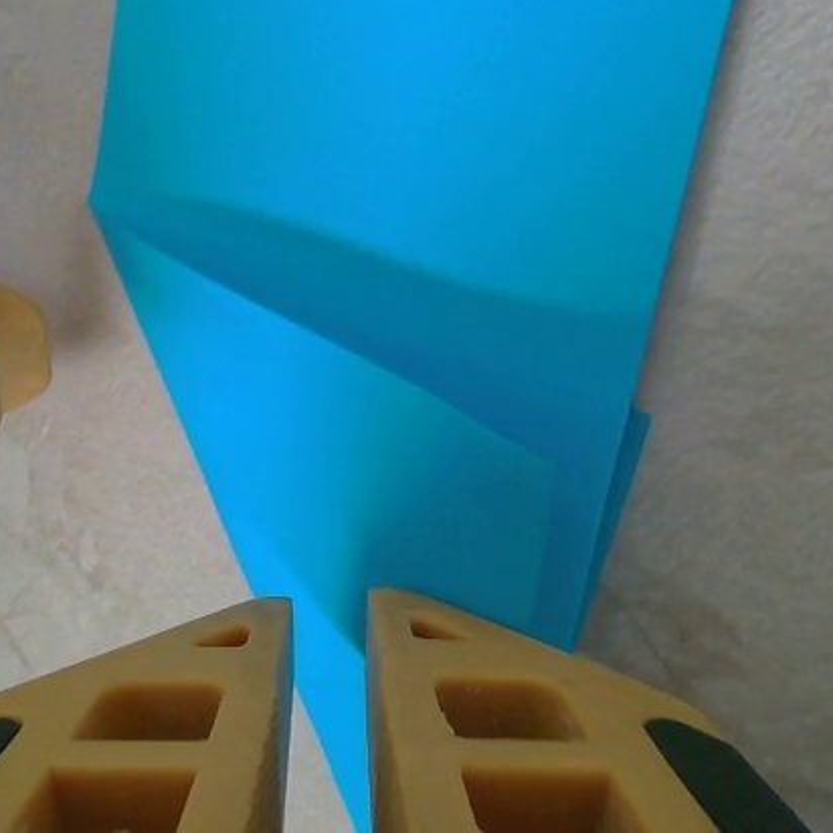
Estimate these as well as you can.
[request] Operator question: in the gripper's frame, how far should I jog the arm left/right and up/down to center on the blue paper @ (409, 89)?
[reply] right by 0.009 m / up by 0.056 m
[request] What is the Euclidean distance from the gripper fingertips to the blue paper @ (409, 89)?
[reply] about 0.067 m
